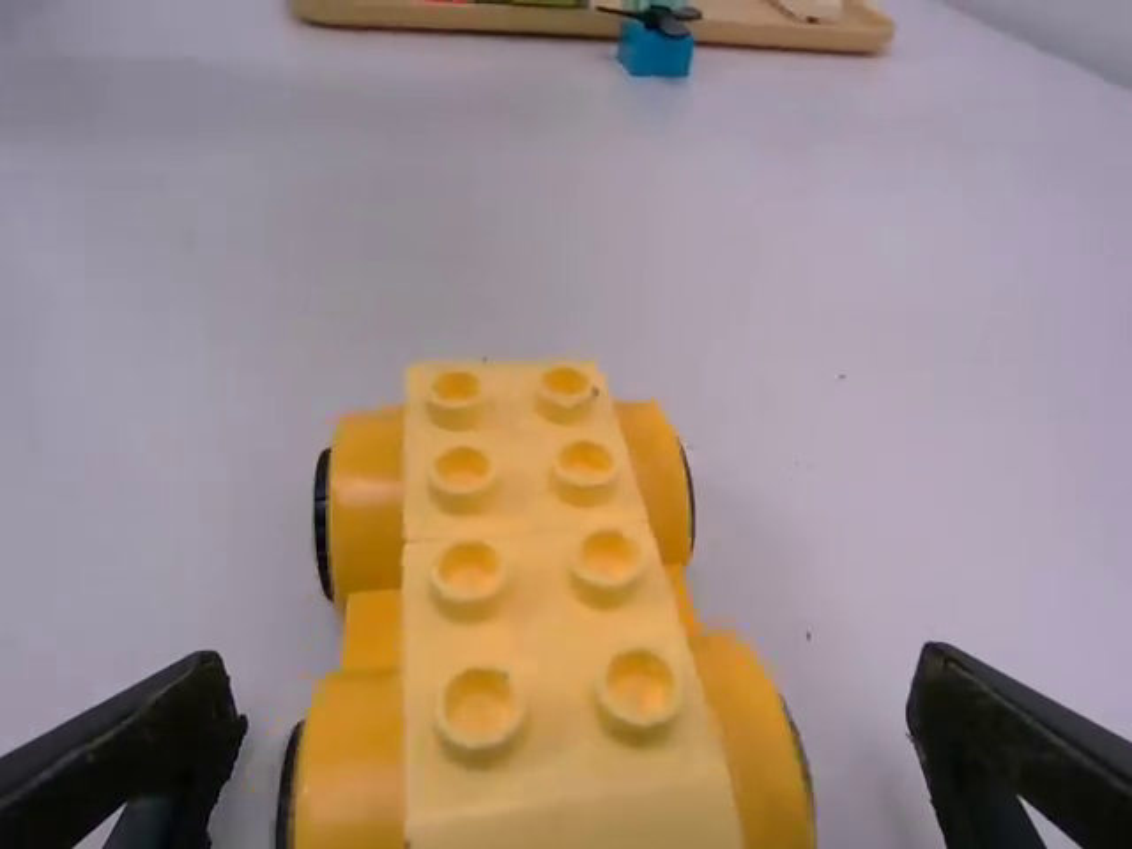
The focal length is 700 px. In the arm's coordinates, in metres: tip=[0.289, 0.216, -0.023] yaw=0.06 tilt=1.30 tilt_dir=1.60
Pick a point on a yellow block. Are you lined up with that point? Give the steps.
Yellow block: pixel (517, 450)
Spot straight below the gripper: (573, 687)
Gap right in the image: about -0.010 m
Gap up in the image: about 0.023 m
Image right, in the arm's axes = (cos(yaw), sin(yaw)) = (cos(0.06), sin(0.06)) = (0.998, 0.060)
Image up, in the arm's axes = (-sin(yaw), cos(yaw)) = (-0.060, 0.998)
Move = gap right * image right + gap up * image up = -0.010 * (0.998, 0.060) + 0.023 * (-0.060, 0.998) = (-0.011, 0.022) m
Target = tip + move = (0.289, 0.216) + (-0.011, 0.022) = (0.278, 0.238) m
Length of the move = sqrt((-0.011)^2 + 0.022^2) = 0.025 m
Lined up (within 0.02 m)? 0.025 >= 0.02, so no
